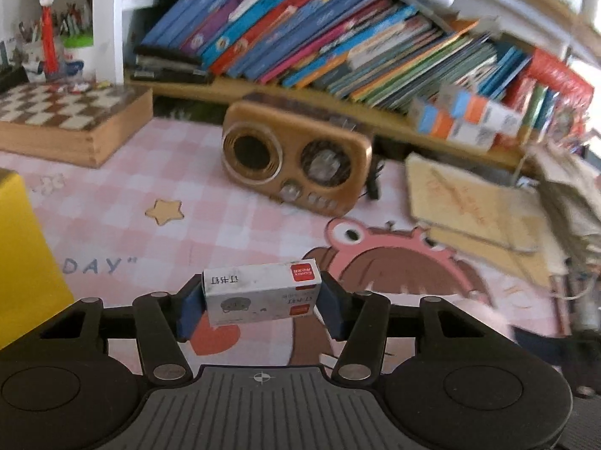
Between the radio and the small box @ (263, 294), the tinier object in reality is the small box.
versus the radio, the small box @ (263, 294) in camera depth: closer
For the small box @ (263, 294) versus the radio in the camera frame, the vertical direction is down.
